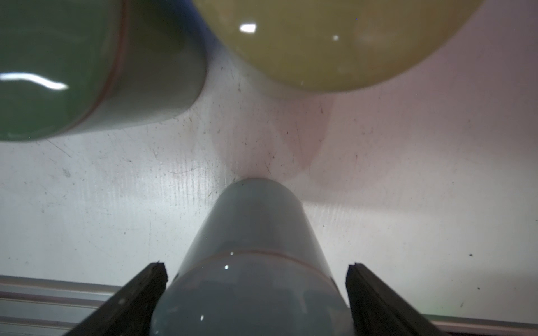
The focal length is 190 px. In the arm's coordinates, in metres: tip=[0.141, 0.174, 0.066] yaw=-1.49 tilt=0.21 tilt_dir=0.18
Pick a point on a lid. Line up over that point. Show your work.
Lid: pixel (58, 36)
Spot straight below the gripper: (263, 213)
Error right in the image: about -0.053 m
Error up in the image: about 0.091 m
Image right, in the arm's axes = (cos(yaw), sin(yaw)) = (cos(-1.49), sin(-1.49)) = (0.081, -0.997)
Image up, in the arm's axes = (-sin(yaw), cos(yaw)) = (0.997, 0.081)
Move = error right * image right + error up * image up = -0.053 * (0.081, -0.997) + 0.091 * (0.997, 0.081) = (0.086, 0.060) m
New position = tip + move = (0.141, 0.174) + (0.086, 0.060) = (0.227, 0.234) m
Length of the move = sqrt(0.086^2 + 0.060^2) = 0.105 m
Lined up to begin with (within 0.02 m)? 0.105 >= 0.02, so no
